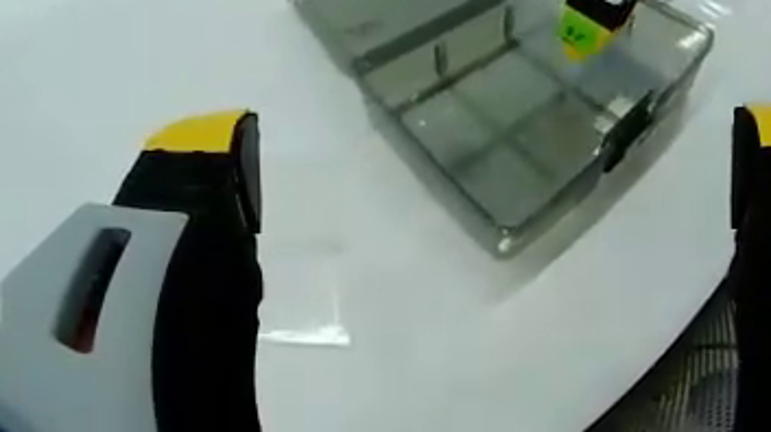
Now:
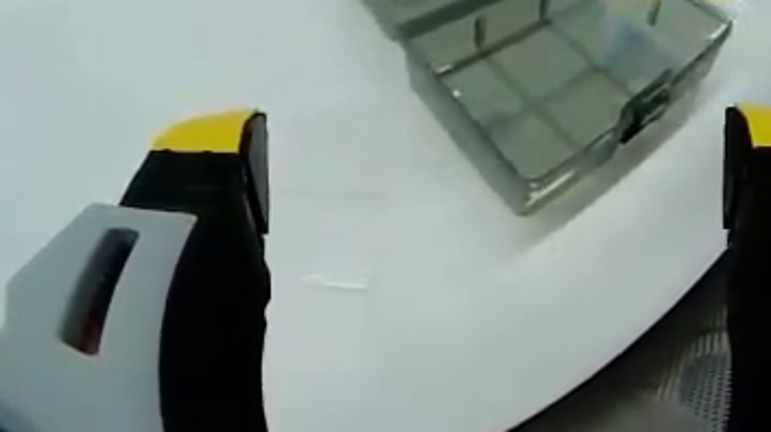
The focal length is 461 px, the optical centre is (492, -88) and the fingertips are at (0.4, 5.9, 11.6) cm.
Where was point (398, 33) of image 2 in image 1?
[353, 67]
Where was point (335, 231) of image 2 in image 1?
[305, 284]
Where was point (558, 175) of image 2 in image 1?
[535, 213]
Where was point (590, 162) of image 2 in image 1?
[571, 196]
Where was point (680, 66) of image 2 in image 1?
[665, 84]
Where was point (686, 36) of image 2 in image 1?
[664, 49]
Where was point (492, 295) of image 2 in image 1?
[474, 347]
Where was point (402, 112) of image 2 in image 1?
[362, 153]
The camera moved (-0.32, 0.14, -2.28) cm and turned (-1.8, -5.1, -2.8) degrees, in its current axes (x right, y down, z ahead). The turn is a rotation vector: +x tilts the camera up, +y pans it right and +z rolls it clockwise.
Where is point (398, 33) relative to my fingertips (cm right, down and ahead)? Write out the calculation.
In image 1: (353, 67)
Lens distortion: too large to triangulate
Depth ≈ 24.7 cm
Right of the camera ≈ -5.2 cm
Down from the camera ≈ 6.7 cm
From the fingertips = (right, down, depth) − fingertips = (-5.2, 6.7, 24.7) − (0.4, 5.9, 11.6) = (-5.6, 0.8, 13.1) cm
Is that point where the fingertips would close? no
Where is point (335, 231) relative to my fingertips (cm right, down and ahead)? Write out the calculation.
In image 1: (305, 284)
Lens distortion: too large to triangulate
Depth ≈ 17.6 cm
Right of the camera ≈ -7.6 cm
Down from the camera ≈ 15.6 cm
From the fingertips = (right, down, depth) − fingertips = (-7.6, 15.6, 17.6) − (0.4, 5.9, 11.6) = (-8.0, 9.7, 6.0) cm
Is that point where the fingertips would close? no
